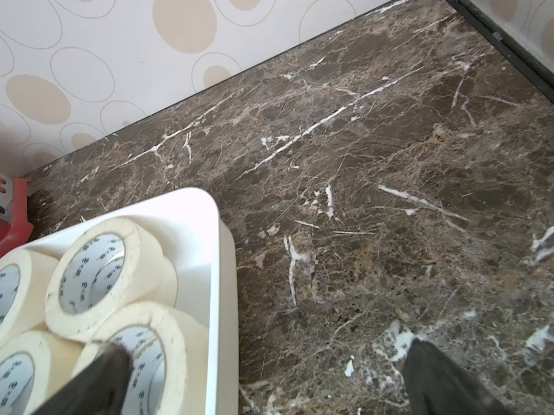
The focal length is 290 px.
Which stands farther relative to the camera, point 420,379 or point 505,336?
point 505,336

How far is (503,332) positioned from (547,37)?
348 millimetres

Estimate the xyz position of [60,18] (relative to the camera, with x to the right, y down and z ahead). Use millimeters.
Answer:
(-352, -287, 444)

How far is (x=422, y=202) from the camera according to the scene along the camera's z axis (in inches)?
11.25

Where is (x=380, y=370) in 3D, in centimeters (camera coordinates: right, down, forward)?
(8.2, 12.1, 23.6)

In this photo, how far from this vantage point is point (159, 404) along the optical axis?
0.646ft

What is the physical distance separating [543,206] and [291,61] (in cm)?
37.6

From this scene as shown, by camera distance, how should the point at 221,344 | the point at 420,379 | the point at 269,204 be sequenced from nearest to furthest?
the point at 420,379 < the point at 221,344 < the point at 269,204

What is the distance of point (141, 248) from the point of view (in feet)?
0.91

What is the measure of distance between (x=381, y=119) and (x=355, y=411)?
11.16 inches

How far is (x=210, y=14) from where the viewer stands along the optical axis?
18.41 inches

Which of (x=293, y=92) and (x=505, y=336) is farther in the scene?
(x=293, y=92)

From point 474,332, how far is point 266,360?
0.17 m

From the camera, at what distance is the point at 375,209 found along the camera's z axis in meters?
0.30

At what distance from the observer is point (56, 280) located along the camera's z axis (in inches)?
11.65

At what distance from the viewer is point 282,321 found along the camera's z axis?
0.28m

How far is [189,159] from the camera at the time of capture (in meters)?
0.45

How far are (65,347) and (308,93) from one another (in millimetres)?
398

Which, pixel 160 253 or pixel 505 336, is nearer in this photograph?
pixel 505 336

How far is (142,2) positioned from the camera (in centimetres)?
44.2

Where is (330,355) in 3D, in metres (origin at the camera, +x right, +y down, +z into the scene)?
(0.045, 0.118, 0.253)

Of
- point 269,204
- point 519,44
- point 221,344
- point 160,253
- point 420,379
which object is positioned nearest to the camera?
point 420,379

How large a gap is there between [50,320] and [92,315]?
0.192ft
